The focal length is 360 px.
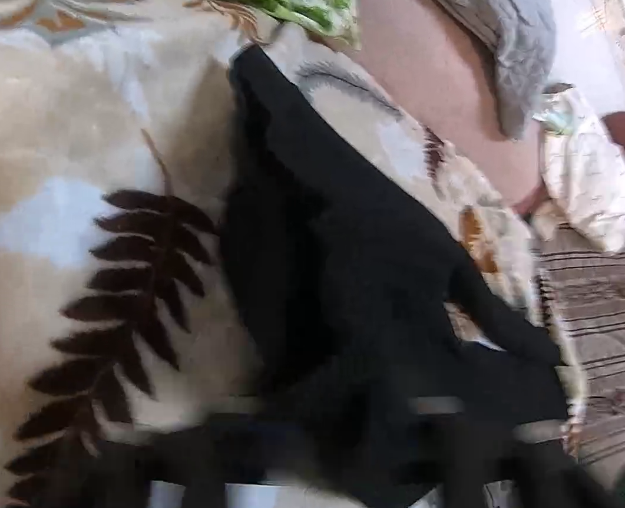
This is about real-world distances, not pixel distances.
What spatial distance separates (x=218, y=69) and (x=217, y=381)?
0.203 metres

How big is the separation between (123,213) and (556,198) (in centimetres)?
84.9

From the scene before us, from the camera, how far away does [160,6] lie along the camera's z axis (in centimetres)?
20.3

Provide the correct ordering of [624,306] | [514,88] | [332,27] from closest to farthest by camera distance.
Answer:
[332,27]
[514,88]
[624,306]

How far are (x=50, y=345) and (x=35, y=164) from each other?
6.4cm

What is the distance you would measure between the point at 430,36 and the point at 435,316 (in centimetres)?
42.5

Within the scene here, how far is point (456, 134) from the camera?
1.899 ft

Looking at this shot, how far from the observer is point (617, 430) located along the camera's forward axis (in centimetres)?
43.5

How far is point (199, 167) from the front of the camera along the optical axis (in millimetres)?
190

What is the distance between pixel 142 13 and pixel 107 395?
22.8 cm

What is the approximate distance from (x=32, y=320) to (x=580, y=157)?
0.918 m

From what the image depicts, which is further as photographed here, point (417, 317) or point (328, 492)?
point (417, 317)

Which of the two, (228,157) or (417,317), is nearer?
(228,157)

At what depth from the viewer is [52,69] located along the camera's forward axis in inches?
3.93

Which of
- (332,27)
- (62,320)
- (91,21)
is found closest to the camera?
(62,320)

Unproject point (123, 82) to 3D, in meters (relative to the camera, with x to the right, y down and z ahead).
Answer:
(-0.095, -0.083, 0.147)

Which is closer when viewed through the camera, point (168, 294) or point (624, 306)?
point (168, 294)

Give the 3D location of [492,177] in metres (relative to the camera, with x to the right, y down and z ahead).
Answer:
(0.365, -0.155, 0.660)

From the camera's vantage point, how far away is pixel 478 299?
0.343 m

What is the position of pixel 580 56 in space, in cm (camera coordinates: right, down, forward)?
(70.6, -52.2, 65.7)

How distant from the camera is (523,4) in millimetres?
364

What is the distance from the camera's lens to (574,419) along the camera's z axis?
0.411 metres

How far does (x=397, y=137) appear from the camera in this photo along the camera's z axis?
0.418 metres
